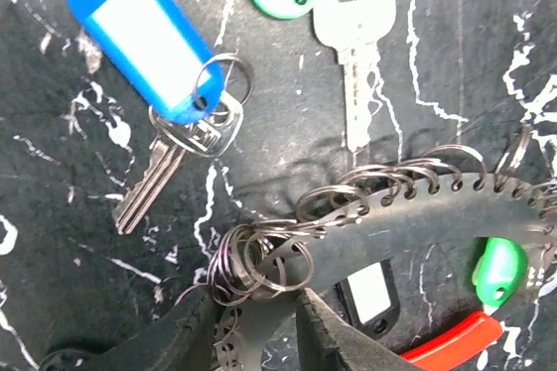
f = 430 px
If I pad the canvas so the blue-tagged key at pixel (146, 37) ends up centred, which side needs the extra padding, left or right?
Left

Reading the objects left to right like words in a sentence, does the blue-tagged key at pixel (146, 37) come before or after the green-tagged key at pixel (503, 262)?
Before

